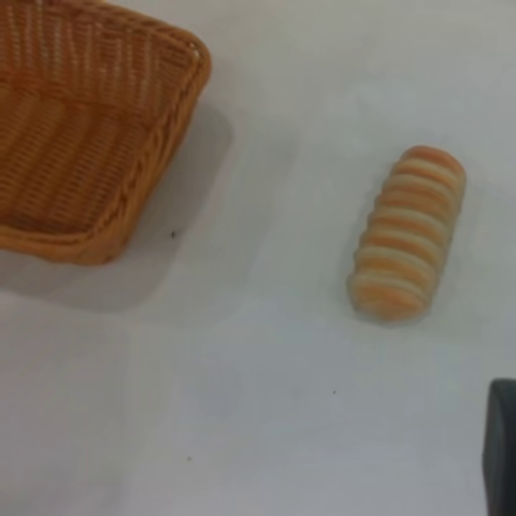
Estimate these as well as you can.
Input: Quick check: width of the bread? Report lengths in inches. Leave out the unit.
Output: 2.5
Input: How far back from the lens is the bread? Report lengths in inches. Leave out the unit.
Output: 18.4
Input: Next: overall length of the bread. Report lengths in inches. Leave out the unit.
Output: 5.6
